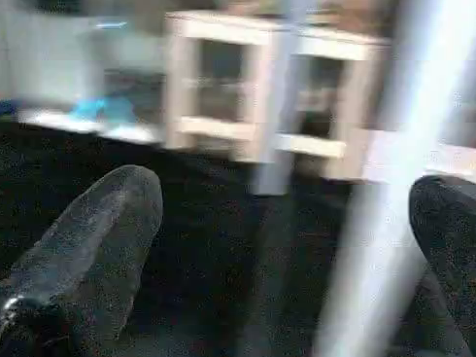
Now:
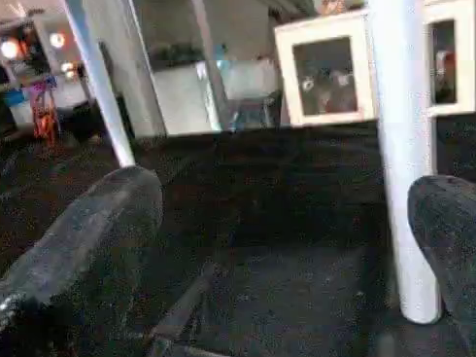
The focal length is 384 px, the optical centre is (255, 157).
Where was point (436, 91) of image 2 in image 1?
[320, 126]
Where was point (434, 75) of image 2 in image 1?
[322, 110]
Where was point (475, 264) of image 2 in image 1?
on the gripper
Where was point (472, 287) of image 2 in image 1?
on the gripper
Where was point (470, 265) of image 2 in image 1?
on the gripper
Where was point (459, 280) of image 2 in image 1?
on the gripper
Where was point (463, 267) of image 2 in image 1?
on the gripper
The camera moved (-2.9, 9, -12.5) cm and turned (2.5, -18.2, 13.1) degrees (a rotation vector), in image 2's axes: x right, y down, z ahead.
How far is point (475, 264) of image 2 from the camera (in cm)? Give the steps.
Same point in image 1: it moves with the camera, so can't triangulate
Estimated depth ≈ 7.2 cm
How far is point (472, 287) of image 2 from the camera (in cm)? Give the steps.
Same point in image 1: it moves with the camera, so can't triangulate
Estimated depth ≈ 7.3 cm
